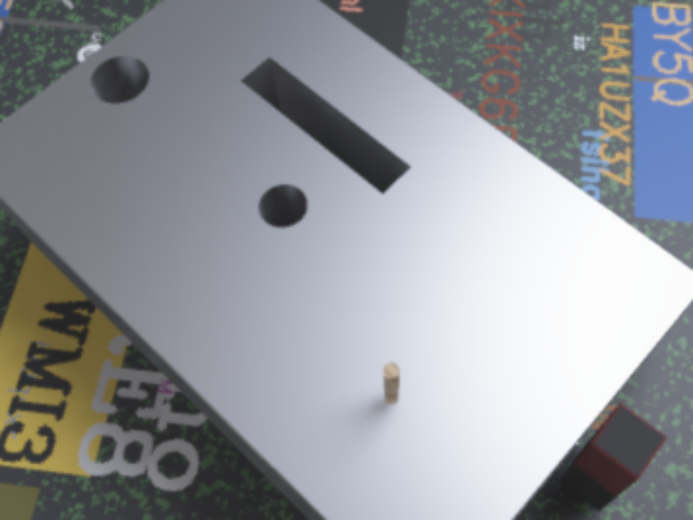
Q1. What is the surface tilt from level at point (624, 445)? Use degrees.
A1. 0

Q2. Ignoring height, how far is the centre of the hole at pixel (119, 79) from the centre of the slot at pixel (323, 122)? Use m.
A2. 0.073

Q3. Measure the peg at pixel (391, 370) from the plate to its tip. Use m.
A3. 0.025

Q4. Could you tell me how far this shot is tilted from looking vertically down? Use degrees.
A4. 25

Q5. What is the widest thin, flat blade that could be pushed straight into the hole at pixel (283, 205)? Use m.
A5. 0.016

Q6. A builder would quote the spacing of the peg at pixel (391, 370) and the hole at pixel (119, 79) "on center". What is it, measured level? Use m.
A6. 0.146

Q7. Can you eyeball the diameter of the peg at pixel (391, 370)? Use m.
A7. 0.004

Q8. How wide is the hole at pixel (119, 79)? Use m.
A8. 0.020

